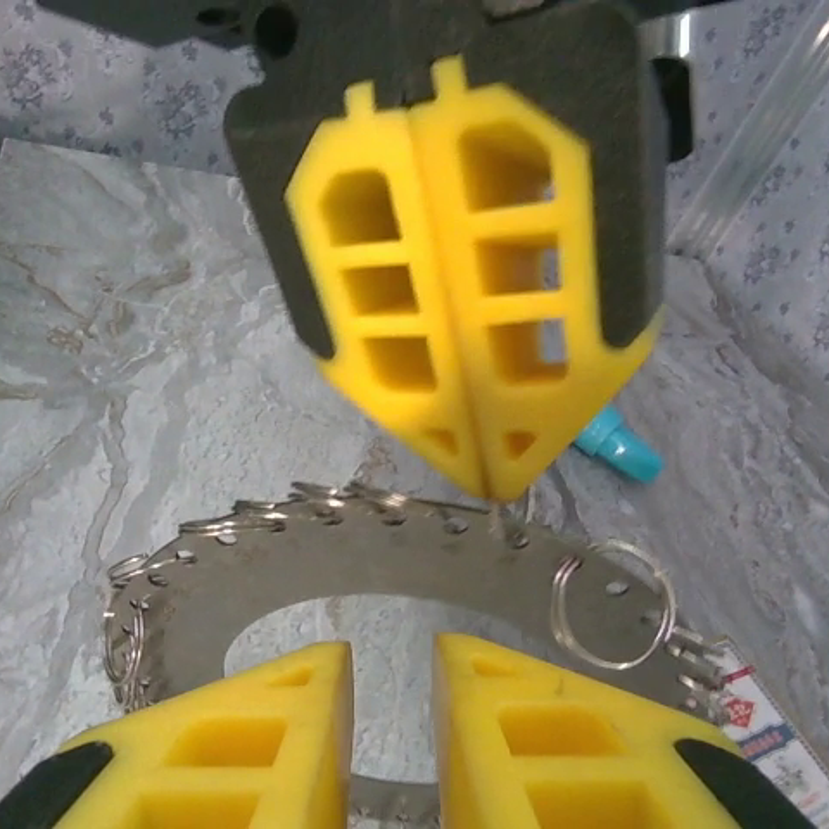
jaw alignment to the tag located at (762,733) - right by 16 centimeters and down by 17 centimeters
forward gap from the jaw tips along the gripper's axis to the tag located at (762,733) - 13 centimeters
